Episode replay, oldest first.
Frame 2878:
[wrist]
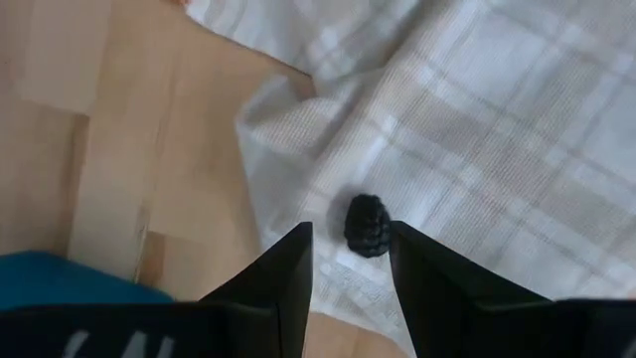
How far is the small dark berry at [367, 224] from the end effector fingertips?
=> 36 millimeters
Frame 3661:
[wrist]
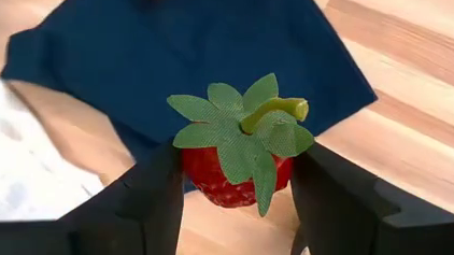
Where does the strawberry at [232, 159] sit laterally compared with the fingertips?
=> 4 millimeters left
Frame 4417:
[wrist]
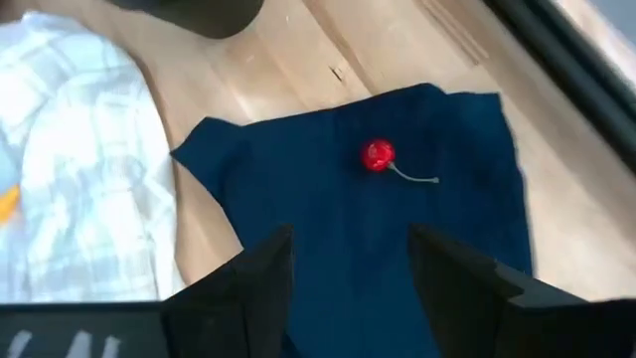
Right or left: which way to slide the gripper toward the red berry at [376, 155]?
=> Right
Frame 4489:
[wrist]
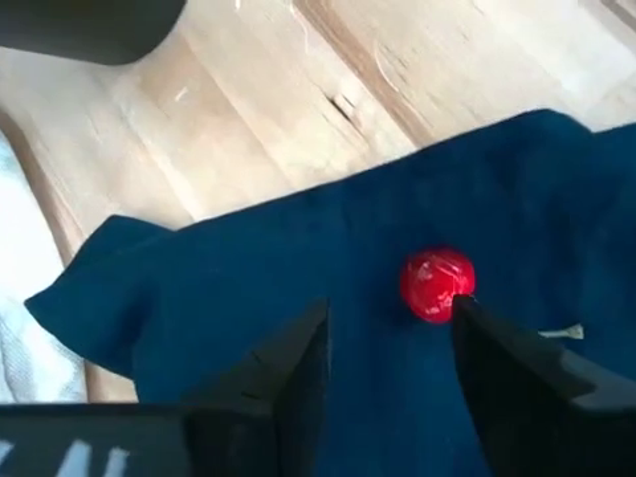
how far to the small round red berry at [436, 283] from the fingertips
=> 21 millimeters
